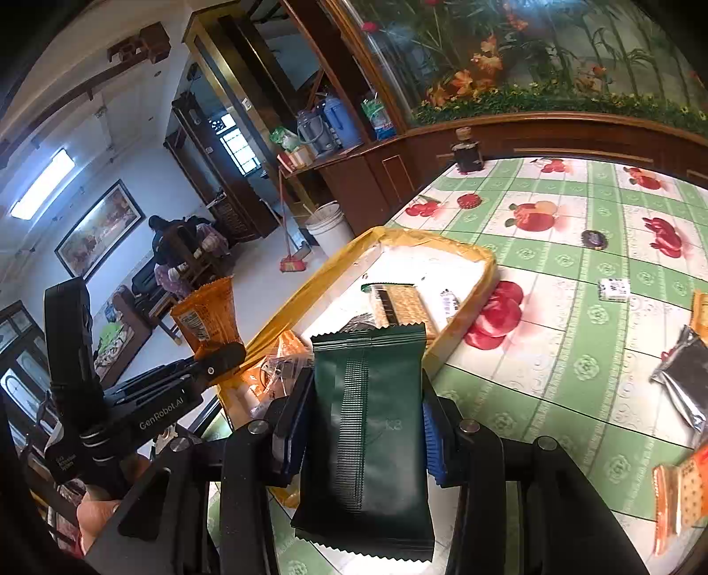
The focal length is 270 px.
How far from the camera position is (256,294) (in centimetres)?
237.8

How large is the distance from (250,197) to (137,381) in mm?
3814

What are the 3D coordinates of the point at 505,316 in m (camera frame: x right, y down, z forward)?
(0.136, 0.010, 0.232)

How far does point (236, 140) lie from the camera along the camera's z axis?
4.127 metres

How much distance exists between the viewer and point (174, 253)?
2482 mm

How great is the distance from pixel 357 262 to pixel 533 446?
323mm

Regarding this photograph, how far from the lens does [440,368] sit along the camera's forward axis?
22.7 cm

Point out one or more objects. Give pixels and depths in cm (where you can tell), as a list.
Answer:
- small box (615, 290)
- dark green packet (372, 425): 9.3 cm
- dark jar (467, 153): 46.7 cm
- silver packet (686, 376)

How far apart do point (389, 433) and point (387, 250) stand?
308mm

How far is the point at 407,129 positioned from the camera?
1206 millimetres

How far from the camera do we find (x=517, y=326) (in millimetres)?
218

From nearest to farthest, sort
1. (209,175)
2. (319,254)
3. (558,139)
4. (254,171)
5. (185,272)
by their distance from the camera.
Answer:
(558,139)
(319,254)
(185,272)
(209,175)
(254,171)

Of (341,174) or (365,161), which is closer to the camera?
(365,161)

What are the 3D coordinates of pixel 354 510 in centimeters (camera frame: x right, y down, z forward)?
(-0.2, 7.1, 7.5)

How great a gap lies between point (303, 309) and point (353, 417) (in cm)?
25.4

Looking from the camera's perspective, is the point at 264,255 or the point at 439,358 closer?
the point at 439,358

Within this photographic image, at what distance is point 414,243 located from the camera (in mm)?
329

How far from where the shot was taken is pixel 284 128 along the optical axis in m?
1.640
